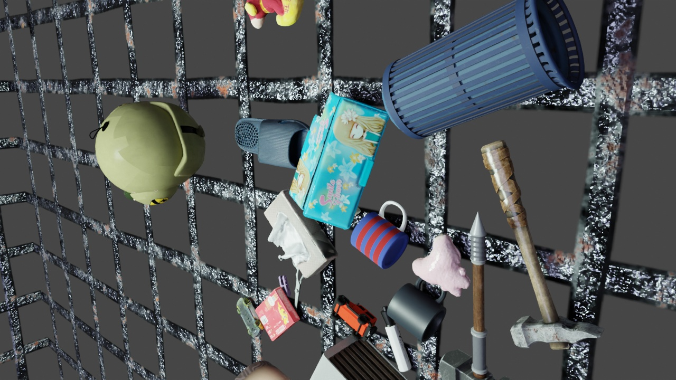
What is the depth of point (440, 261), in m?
0.787
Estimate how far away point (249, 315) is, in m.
1.202
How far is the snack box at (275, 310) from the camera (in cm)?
114.6
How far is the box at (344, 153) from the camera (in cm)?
89.0
